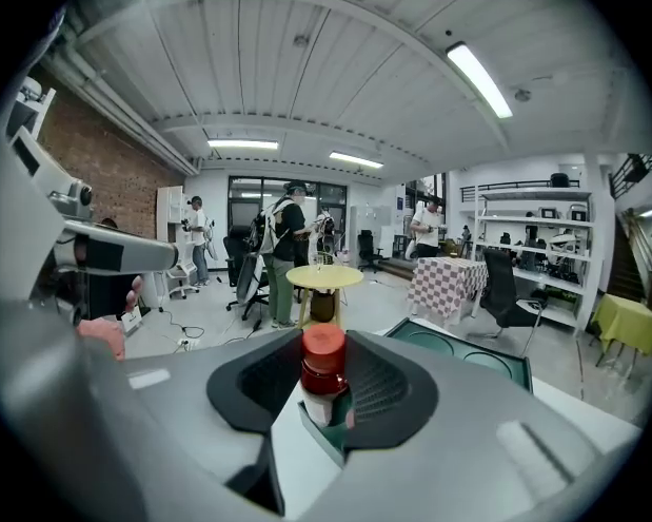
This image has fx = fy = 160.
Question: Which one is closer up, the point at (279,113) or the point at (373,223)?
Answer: the point at (279,113)

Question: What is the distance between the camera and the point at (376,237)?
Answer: 4.73 m

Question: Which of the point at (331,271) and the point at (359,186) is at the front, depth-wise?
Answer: the point at (331,271)

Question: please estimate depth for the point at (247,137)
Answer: 2.48 m

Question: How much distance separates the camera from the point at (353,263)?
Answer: 4.65 m

